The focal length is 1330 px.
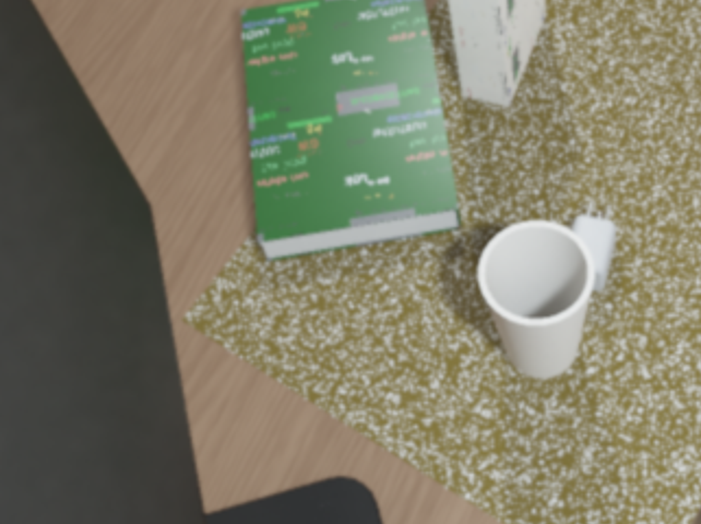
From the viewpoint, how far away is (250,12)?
3.314 ft

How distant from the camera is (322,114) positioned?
3.141 feet

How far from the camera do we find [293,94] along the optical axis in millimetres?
969

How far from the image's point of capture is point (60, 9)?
42.42 inches

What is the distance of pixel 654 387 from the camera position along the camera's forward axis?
0.86 metres

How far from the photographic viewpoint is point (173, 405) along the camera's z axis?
0.71 metres

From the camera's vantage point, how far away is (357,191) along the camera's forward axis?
0.92 meters

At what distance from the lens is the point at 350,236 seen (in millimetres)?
928

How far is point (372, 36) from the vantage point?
0.98 meters
